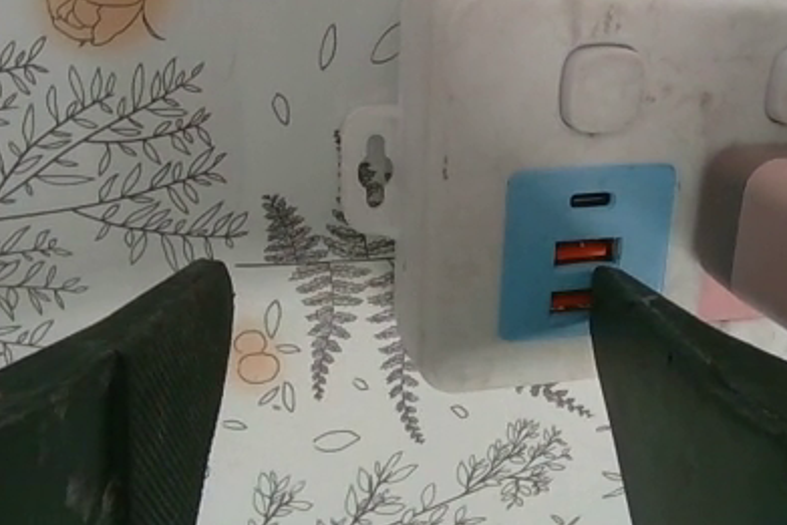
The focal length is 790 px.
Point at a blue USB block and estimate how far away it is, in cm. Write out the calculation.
Location: (584, 204)
Opposite edges: (587, 167), (587, 328)
Size in pixels = 328 - 167 = 161 px
Physical size ≈ 3.1 cm
Depth = focal length · physical size / size in pixels = 790 · 3.1 / 161 = 15.2 cm
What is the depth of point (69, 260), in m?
0.157
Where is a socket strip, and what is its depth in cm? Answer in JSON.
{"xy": [526, 73], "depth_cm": 13.5}
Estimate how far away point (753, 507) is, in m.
0.075
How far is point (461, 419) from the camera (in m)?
0.189
